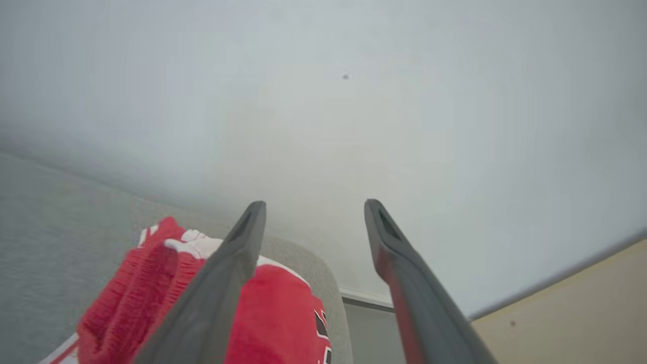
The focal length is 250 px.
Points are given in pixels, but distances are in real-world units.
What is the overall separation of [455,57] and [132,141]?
470mm

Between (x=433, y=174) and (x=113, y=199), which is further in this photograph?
(x=433, y=174)

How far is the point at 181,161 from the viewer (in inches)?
15.47

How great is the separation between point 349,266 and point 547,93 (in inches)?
18.60

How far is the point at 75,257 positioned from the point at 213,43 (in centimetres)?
26.8

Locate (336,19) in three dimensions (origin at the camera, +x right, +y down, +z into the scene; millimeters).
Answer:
(15, -210, 289)

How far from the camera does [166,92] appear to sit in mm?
329

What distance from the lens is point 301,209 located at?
463mm

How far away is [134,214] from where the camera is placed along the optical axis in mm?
279

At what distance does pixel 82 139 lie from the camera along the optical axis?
1.188 feet

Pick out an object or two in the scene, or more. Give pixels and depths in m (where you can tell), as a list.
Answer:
- garment [272,318]
- pale wall [323,101]: 0.346 m
- beige floor [566,318]

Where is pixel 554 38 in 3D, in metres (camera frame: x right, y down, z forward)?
(0.306, -0.213, 0.314)

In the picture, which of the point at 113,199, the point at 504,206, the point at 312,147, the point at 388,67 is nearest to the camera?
the point at 113,199

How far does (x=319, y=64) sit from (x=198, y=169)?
0.813ft

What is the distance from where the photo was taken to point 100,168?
1.289 ft

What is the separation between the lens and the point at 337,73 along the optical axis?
0.323 meters

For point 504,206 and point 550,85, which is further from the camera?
point 504,206

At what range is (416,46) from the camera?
309mm
